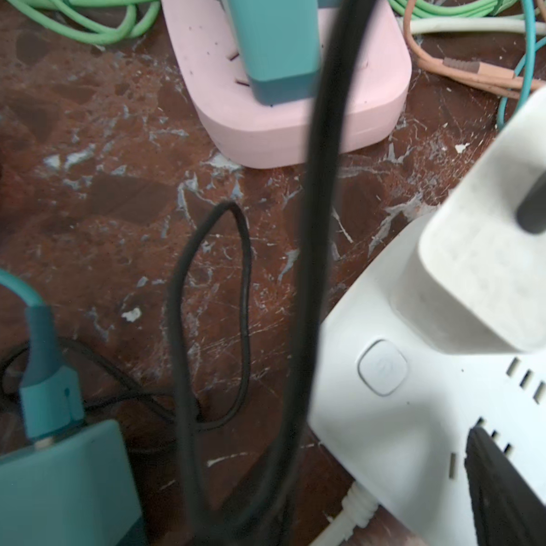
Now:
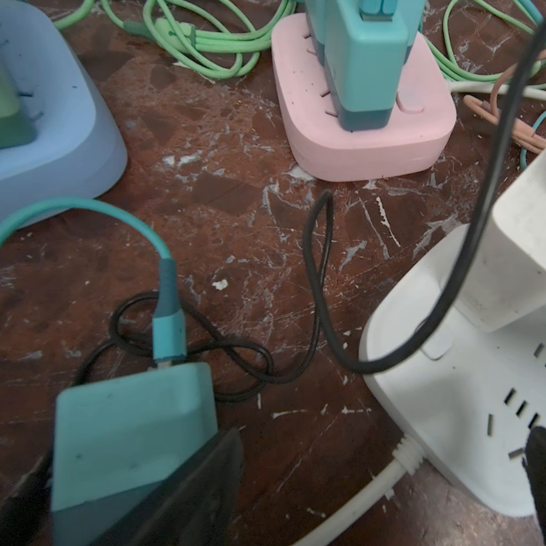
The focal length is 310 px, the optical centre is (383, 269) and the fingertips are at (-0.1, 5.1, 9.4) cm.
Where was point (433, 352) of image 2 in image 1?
[382, 387]
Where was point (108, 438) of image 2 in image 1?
out of view
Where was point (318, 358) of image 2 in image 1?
[256, 391]
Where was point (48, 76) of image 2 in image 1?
out of view
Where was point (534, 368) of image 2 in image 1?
[506, 390]
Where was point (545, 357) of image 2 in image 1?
[520, 374]
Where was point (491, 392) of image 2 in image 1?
[453, 426]
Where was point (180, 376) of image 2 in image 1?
[61, 459]
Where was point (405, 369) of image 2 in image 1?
[347, 411]
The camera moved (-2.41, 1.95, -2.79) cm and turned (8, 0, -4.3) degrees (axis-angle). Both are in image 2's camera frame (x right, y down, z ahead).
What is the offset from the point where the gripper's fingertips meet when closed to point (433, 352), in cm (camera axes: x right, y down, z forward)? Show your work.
In image 1: (382, 387)
Lens distortion: small
With the camera's turn undone = (382, 387) rotated by (-8, 0, 4.3) degrees = (371, 439)
Disparity in y = 439 - 352 = 87 px
Pixels from centre = 439 - 269 = 170 px
Depth = (focal length * move down - pixels from centre * move ahead) / disparity = (310 * 1.95 - 170 * (-2.79)) / 87 = (604.5 - (-474.3)) / 87 = 1078.8 / 87 = 12.4 cm
Right of the camera ≈ 2.0 cm
Down from the camera ≈ 3.1 cm
From the fingertips = (right, down, depth) - fingertips = (2.0, 3.1, 12.4) - (-0.1, 5.1, 9.4) = (2.1, -2.0, 3.0) cm
Between the fingers? no
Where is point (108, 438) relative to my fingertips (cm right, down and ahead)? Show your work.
In image 1: out of view, so can't triangulate
Estimated depth ≈ 9.7 cm
Right of the camera ≈ -8.6 cm
Down from the camera ≈ 4.9 cm
From the fingertips = (right, down, depth) - fingertips = (-8.6, 4.9, 9.7) - (-0.1, 5.1, 9.4) = (-8.5, -0.2, 0.3) cm
Between the fingers? no
